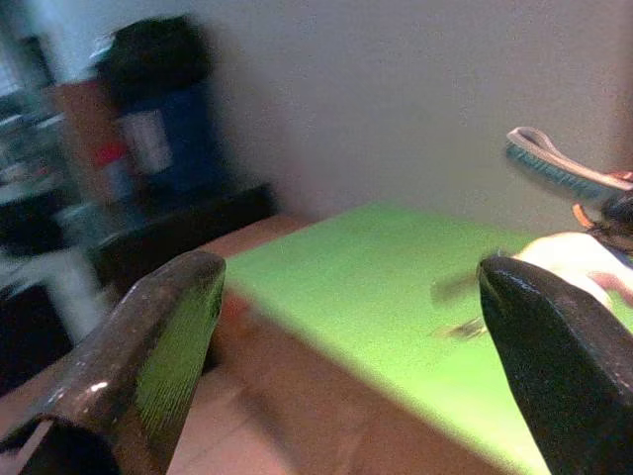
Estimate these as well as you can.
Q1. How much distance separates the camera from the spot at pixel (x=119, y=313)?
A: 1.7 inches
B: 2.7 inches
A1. B: 2.7 inches

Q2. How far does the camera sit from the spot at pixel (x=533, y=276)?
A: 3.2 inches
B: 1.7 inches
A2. A: 3.2 inches

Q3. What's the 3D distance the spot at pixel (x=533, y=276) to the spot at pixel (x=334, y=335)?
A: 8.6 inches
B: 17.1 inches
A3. B: 17.1 inches

